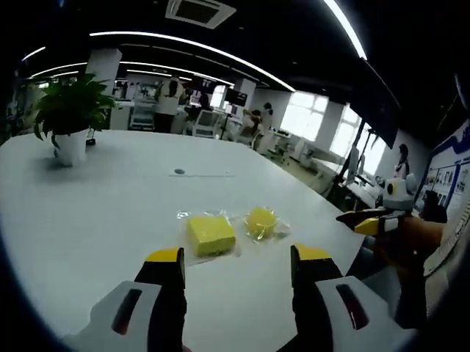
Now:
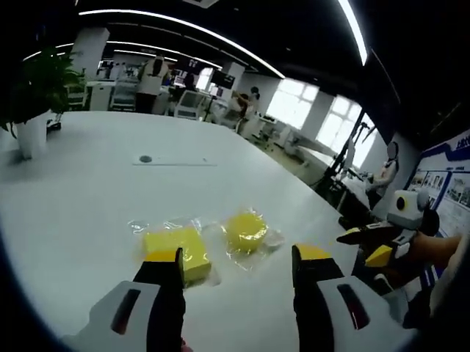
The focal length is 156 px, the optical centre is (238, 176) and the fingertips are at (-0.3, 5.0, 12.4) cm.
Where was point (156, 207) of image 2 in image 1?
[193, 205]
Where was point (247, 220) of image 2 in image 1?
[261, 214]
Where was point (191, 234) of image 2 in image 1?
[222, 219]
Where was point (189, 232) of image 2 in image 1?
[221, 219]
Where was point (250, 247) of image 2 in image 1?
[264, 233]
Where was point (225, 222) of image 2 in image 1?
[246, 215]
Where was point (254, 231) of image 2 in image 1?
[267, 223]
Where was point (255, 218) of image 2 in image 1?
[268, 213]
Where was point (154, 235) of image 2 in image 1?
[197, 219]
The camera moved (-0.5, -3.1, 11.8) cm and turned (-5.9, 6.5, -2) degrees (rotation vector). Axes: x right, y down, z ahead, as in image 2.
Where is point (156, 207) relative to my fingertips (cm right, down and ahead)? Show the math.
In image 1: (193, 205)
Lens distortion: too large to triangulate
Depth by eye: about 28.2 cm
Right of the camera: about -16.7 cm
Down from the camera: about 6.5 cm
From the fingertips = (right, down, depth) - fingertips = (-16.7, 6.5, 28.2) - (-0.3, 5.0, 12.4) = (-16.4, 1.5, 15.8) cm
Between the fingers? no
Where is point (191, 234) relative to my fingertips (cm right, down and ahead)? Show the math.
In image 1: (222, 219)
Lens distortion: too large to triangulate
Depth by eye: about 22.4 cm
Right of the camera: about -7.3 cm
Down from the camera: about 9.1 cm
From the fingertips = (right, down, depth) - fingertips = (-7.3, 9.1, 22.4) - (-0.3, 5.0, 12.4) = (-7.0, 4.1, 10.0) cm
Between the fingers? no
